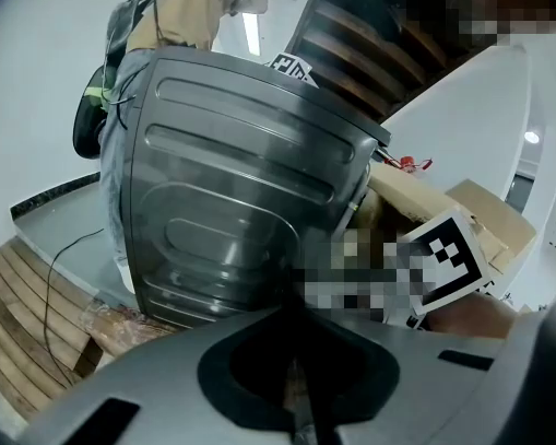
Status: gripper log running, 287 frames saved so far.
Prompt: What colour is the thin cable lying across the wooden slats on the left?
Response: The thin cable is black.

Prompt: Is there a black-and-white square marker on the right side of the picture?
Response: Yes, a black-and-white square marker is visible on the right.

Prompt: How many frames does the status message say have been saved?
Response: 287 frames

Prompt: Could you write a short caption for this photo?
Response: A wide-angle view from a gripper shows a person standing behind a large metal appliance-like panel, with printed markers nearby.

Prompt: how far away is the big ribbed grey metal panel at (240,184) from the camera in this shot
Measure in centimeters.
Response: About 32.1 cm

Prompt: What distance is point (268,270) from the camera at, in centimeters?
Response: About 41.8 cm

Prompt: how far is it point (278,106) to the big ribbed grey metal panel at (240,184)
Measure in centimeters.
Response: About 16.1 cm

